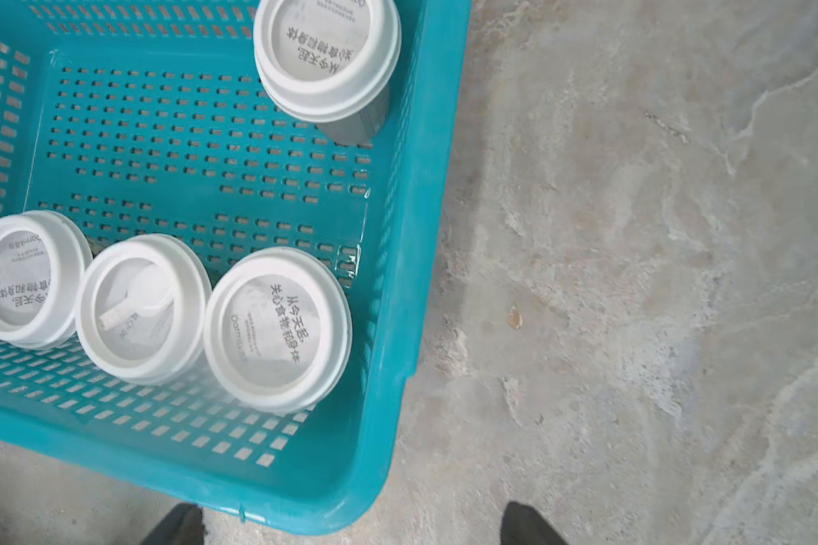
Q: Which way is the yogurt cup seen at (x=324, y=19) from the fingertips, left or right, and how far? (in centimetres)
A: left by 1.6 cm
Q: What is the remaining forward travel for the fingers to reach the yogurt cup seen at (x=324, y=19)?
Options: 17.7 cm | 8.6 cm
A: 17.7 cm
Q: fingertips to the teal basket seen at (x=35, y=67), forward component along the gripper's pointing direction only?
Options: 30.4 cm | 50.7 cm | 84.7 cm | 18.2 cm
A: 30.4 cm
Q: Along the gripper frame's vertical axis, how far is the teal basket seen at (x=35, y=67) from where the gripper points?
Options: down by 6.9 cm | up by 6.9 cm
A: up by 6.9 cm
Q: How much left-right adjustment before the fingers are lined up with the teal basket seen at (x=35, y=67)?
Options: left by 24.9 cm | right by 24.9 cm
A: left by 24.9 cm
